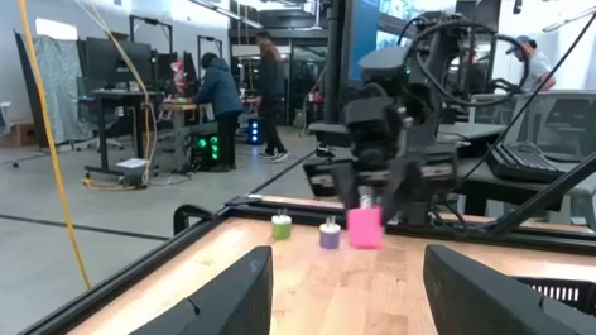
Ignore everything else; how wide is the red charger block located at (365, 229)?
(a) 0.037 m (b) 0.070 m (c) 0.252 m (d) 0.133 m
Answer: (a)
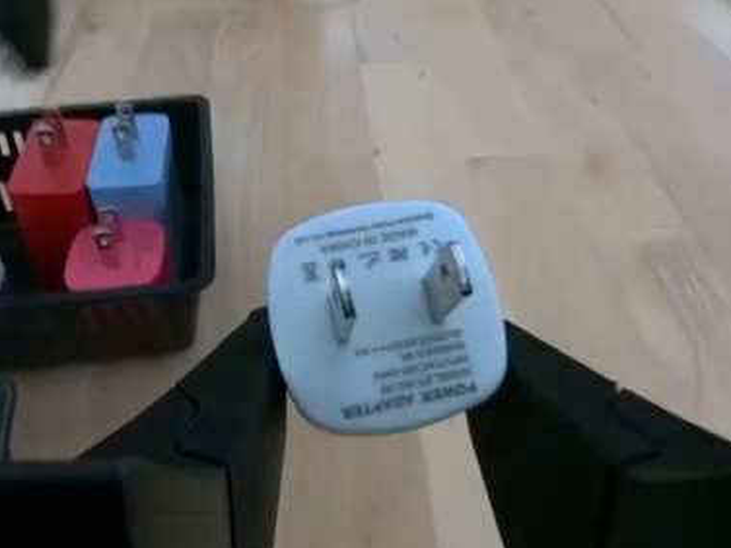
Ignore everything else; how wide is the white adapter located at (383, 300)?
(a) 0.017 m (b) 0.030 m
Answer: (b)
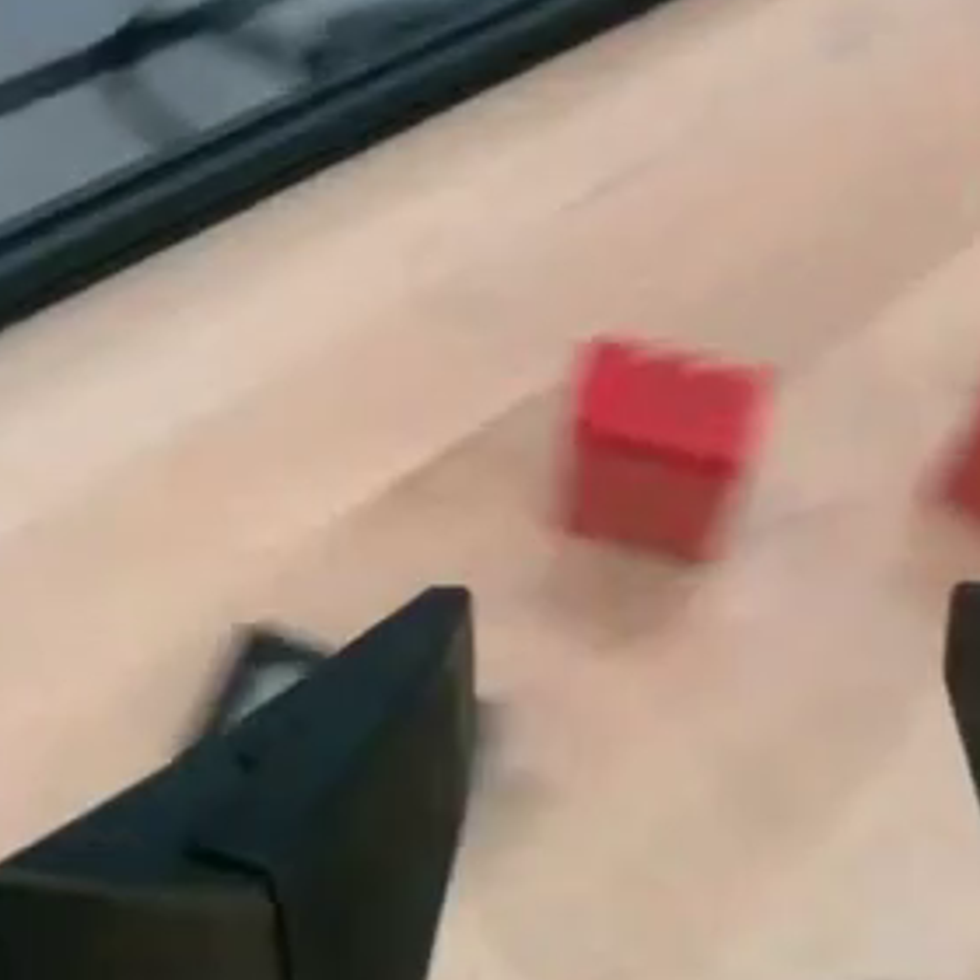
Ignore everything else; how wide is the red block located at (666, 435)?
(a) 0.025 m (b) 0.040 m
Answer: (b)
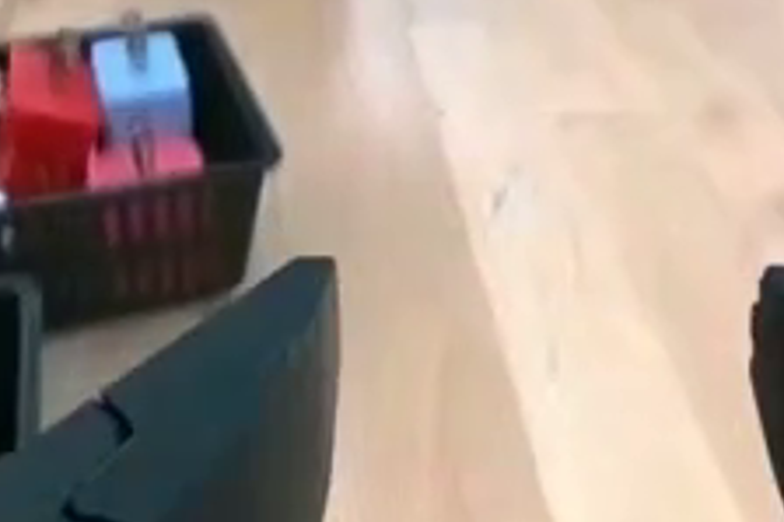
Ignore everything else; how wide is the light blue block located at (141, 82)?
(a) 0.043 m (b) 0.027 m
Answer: (b)
